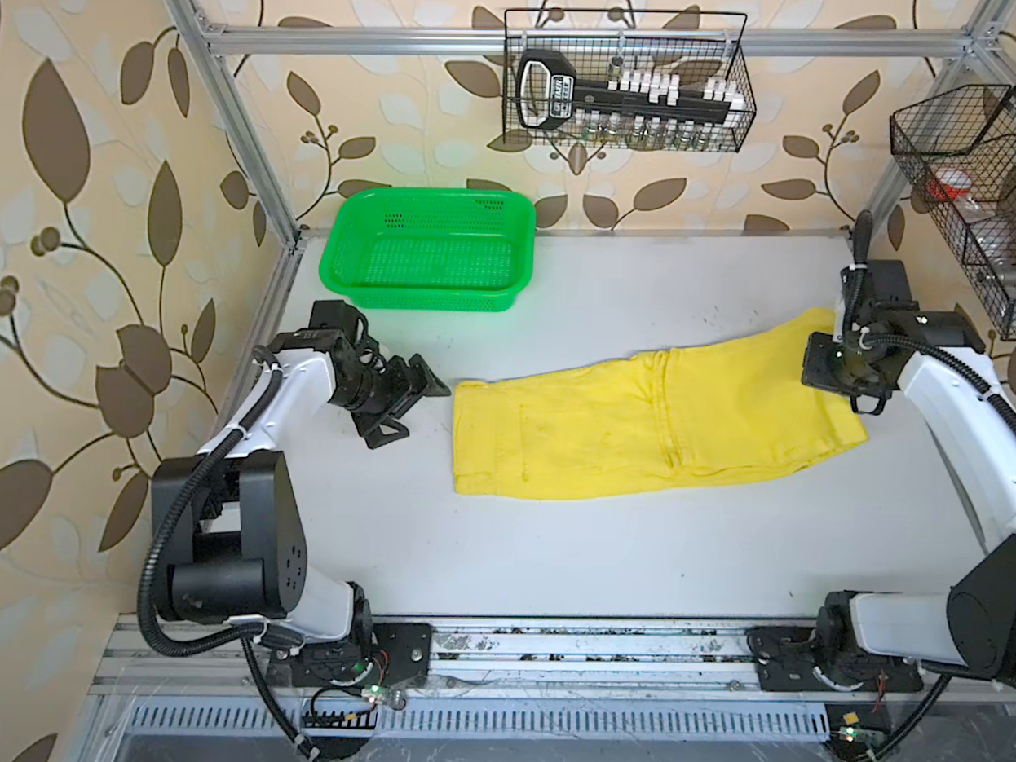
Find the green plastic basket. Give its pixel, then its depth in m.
(390, 248), 1.205 m
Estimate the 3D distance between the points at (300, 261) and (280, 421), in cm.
74.9
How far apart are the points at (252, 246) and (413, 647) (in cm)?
78.5
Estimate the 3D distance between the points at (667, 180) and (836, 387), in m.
0.55
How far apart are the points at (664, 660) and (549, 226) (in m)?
0.80
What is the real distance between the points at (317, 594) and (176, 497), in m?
0.22
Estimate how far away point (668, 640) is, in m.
0.77
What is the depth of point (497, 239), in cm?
122.2
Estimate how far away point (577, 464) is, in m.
0.90
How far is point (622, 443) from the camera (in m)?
0.93
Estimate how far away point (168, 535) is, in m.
0.40
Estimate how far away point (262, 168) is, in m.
1.12
